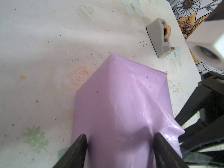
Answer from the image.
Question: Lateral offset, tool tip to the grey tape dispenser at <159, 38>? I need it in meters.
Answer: Just about 0.13 m to the right.

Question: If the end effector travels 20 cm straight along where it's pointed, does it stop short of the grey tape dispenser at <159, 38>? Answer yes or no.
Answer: yes

